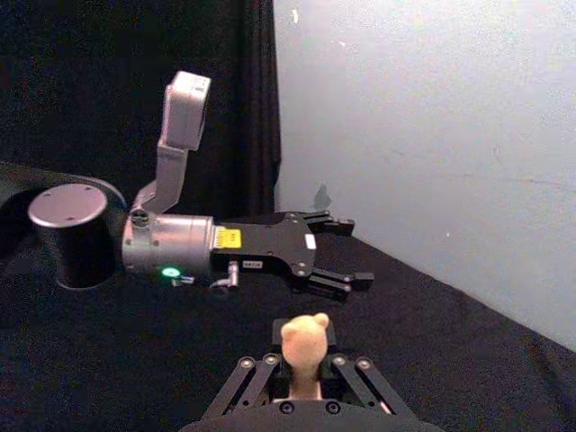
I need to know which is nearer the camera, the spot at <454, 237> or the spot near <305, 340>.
The spot near <305, 340>.
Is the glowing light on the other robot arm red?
No, it's green.
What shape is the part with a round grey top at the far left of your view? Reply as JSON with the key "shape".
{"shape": "cylinder"}
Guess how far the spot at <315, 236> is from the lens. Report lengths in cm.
73.7 centimetres.
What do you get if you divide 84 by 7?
12
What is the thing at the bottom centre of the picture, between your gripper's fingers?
A small tan toy bear
